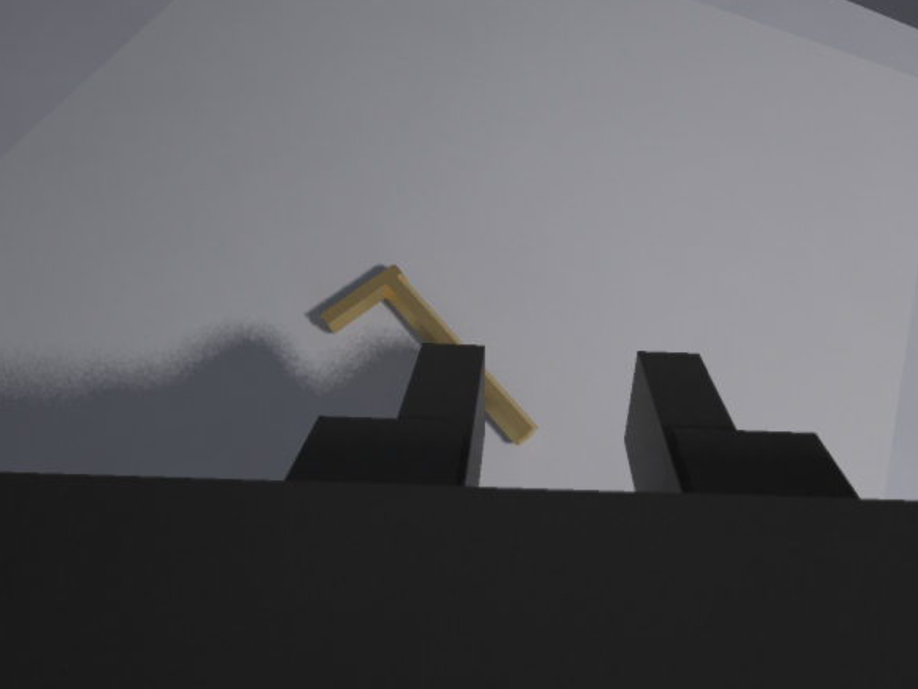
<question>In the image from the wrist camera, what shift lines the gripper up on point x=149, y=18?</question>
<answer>161mm left, 67mm up</answer>
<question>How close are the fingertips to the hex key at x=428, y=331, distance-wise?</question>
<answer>approximately 69mm</answer>
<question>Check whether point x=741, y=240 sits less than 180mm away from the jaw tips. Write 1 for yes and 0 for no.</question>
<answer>1</answer>
